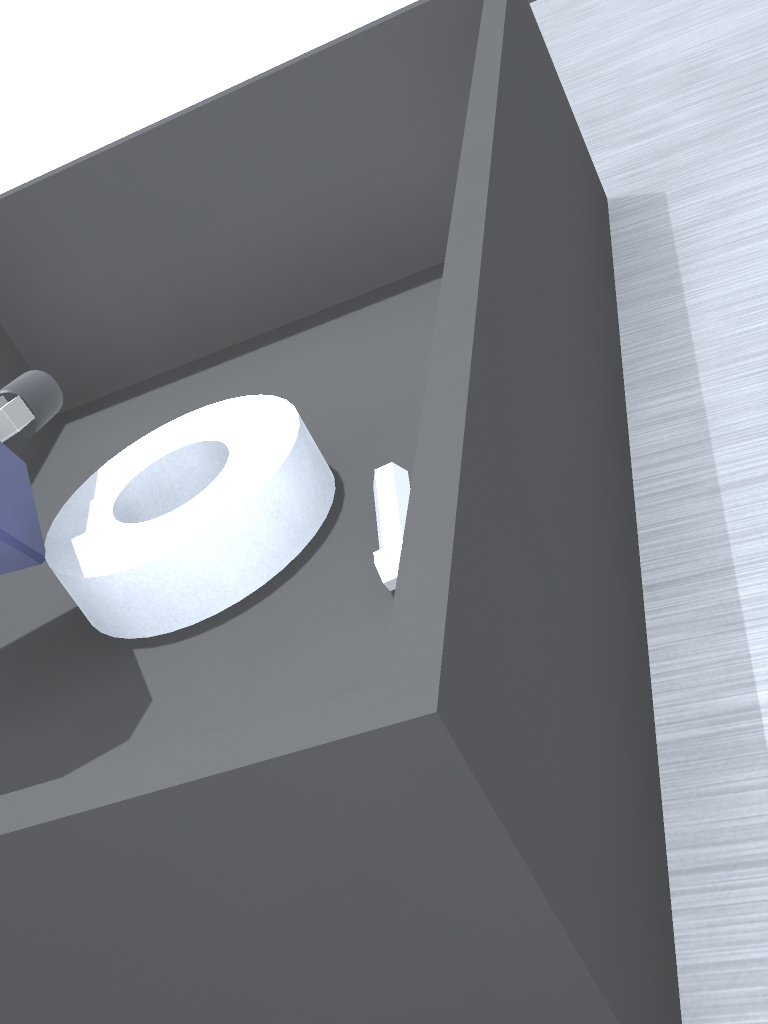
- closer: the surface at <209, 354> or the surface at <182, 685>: surface at <182, 685>
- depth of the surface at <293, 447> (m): 0.32
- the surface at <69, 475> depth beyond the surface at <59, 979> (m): 0.26
